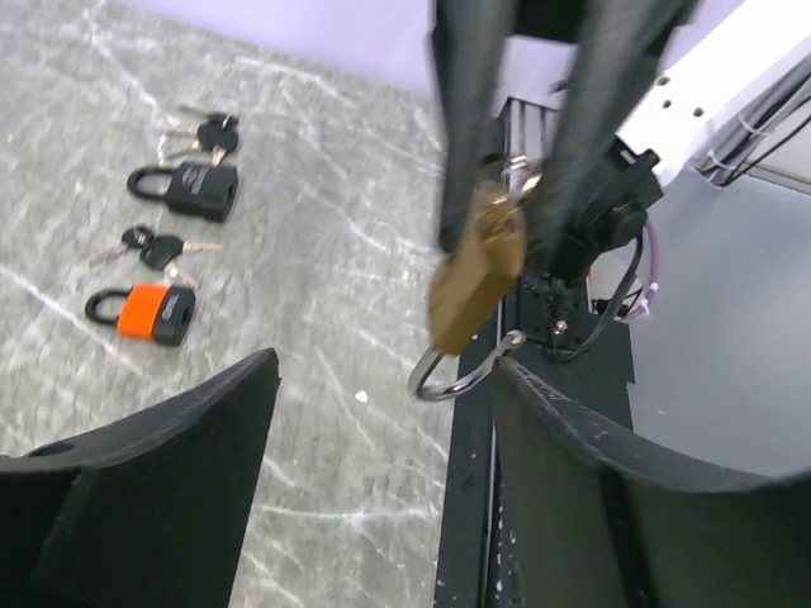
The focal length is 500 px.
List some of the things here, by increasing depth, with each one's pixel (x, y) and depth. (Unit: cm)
1. orange and black padlock: [160, 313], 35.2 cm
2. black key: [138, 236], 40.4 cm
3. black padlock: [197, 189], 42.3 cm
4. black key: [221, 142], 48.3 cm
5. black key: [227, 120], 50.6 cm

